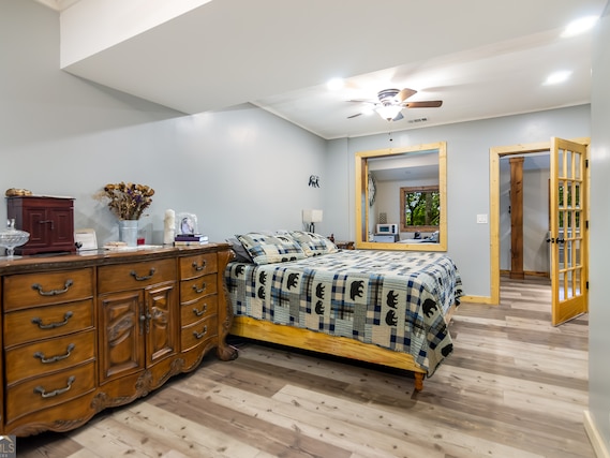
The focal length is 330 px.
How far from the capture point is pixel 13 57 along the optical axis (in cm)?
197

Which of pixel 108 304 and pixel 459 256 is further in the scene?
pixel 459 256

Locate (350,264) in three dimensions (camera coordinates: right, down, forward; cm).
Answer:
(42, 33, 313)

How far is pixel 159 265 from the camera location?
2.17 meters

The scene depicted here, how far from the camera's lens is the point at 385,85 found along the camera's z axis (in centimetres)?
360

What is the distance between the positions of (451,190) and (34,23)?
4956mm

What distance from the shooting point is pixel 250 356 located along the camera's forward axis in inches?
112

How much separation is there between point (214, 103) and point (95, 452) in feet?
8.67

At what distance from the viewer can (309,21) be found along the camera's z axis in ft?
6.08

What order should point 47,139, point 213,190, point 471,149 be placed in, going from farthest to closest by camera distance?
point 471,149 → point 213,190 → point 47,139

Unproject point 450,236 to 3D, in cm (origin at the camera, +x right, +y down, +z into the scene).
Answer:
(216, 11, 503)

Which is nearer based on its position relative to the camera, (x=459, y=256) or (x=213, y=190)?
(x=213, y=190)

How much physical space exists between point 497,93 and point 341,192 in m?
2.63

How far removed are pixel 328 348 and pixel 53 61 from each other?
279cm

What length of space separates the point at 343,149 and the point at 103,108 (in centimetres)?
402

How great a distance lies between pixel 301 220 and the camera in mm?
5135

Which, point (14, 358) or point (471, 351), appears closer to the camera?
point (14, 358)

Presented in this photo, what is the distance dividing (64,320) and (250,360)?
1.49 metres

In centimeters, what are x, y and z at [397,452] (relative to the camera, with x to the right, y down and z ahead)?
(45, 110, 166)

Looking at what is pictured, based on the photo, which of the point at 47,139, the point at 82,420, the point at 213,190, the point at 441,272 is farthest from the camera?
the point at 213,190

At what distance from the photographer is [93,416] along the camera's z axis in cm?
187

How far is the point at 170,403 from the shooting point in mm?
2060

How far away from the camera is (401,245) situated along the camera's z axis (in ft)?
17.8
